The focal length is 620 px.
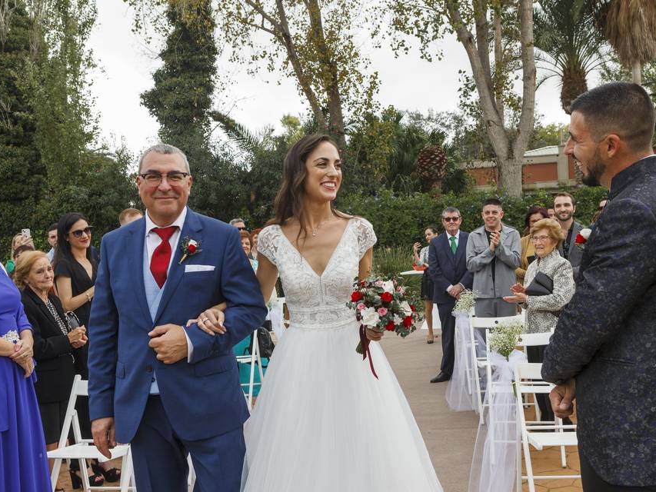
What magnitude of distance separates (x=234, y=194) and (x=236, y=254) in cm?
1856

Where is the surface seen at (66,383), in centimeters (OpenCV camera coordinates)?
(-209, 110, 501)

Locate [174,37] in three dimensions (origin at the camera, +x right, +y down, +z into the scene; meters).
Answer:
(-6.12, -8.31, 24.87)

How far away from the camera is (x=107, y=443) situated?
9.44ft

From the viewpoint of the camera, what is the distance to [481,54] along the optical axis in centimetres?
1761

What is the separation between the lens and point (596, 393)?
2.15 metres

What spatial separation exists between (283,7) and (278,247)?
17370mm

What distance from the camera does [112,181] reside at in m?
22.7

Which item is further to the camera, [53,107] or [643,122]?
[53,107]

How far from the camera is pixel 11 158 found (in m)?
26.7

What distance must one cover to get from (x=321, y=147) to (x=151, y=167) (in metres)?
1.12

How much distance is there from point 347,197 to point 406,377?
11.1 meters

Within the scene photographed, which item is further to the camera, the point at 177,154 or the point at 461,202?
the point at 461,202

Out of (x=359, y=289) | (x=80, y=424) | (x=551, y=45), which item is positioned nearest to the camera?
(x=359, y=289)

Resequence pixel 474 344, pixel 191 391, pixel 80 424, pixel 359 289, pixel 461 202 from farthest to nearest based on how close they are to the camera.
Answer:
pixel 461 202
pixel 474 344
pixel 80 424
pixel 359 289
pixel 191 391

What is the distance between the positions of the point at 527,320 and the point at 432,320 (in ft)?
18.1

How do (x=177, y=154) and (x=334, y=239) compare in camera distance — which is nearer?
(x=177, y=154)

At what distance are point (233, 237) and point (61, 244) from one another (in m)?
3.57

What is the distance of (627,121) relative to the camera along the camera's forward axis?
7.19 feet

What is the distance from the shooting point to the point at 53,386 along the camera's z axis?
16.2ft

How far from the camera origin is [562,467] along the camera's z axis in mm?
5230

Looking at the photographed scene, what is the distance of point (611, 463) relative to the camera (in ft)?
6.85

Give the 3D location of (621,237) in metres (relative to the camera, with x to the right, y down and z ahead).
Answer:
(0.97, -0.03, 2.03)
